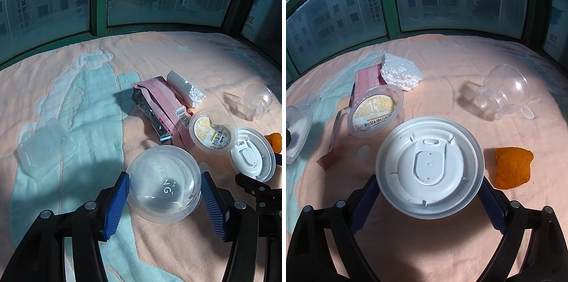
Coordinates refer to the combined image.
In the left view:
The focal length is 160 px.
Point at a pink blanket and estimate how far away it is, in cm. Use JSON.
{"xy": [190, 62], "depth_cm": 36.2}
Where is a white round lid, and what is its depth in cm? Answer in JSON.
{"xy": [252, 158], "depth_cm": 21.1}
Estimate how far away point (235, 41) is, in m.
0.557
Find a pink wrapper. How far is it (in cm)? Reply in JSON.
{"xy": [164, 108], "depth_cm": 22.0}
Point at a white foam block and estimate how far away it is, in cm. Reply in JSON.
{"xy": [185, 88], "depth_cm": 22.4}
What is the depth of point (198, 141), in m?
0.196
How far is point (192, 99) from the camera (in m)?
0.225
